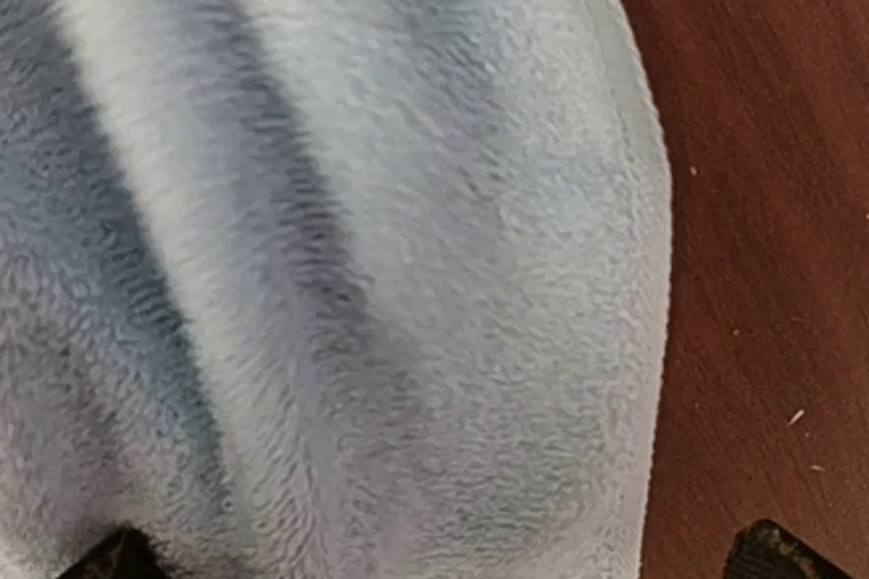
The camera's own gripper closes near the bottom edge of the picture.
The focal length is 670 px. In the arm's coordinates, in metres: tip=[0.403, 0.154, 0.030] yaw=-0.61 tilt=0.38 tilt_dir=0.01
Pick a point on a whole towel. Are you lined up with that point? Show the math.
Whole towel: pixel (236, 230)
Going straight down, the gripper lands at: (411, 508)
Gap right in the image ≈ -0.024 m
Gap up in the image ≈ 0.052 m
Image right, in the arm's axes = (cos(yaw), sin(yaw)) = (cos(-0.61), sin(-0.61)) = (0.820, -0.573)
Image up, in the arm's axes = (-sin(yaw), cos(yaw)) = (0.573, 0.820)
Move = gap right × image right + gap up × image up = -0.024 × (0.820, -0.573) + 0.052 × (0.573, 0.820) = (0.010, 0.056) m
New position = tip + move = (0.403, 0.154) + (0.010, 0.056) = (0.413, 0.210) m
Length of the move = √(0.010² + 0.056²) = 0.057 m
Lined up (within 0.02 m)? 0.057 ≥ 0.02, so no
